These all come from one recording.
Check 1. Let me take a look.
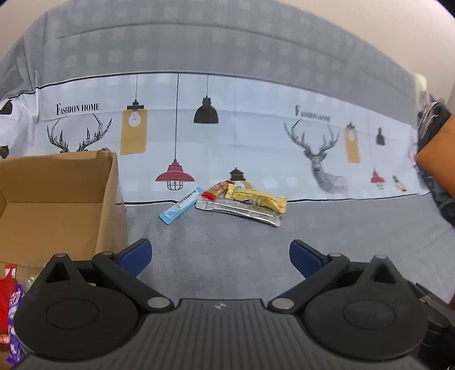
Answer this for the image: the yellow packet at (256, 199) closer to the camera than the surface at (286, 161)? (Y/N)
Y
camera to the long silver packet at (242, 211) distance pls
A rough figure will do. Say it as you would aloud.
Three hundred ninety-eight millimetres
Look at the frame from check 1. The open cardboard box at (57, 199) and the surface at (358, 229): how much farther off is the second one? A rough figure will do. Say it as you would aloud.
One hundred eighteen millimetres
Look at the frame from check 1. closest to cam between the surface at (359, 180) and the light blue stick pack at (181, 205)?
The light blue stick pack at (181, 205)
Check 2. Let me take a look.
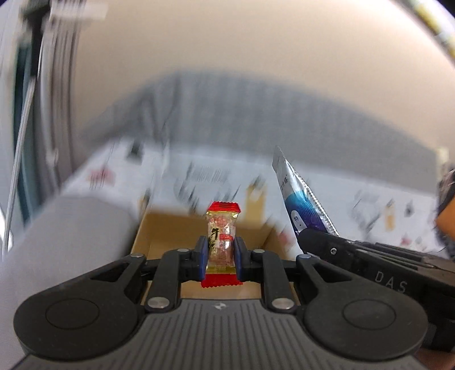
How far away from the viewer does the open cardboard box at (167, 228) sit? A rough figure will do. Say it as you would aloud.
Four hundred fifty-one millimetres
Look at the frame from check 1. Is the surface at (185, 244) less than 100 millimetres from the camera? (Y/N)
N
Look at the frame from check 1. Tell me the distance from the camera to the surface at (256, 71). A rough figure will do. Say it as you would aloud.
Four hundred sixty-five millimetres
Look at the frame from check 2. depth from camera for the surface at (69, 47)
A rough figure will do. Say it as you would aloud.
Five hundred forty-seven millimetres
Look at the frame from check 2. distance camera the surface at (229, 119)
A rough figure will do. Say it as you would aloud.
Six hundred twenty-five millimetres
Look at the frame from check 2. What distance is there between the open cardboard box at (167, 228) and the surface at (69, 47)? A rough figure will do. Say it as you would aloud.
Eight hundred fifty-five millimetres
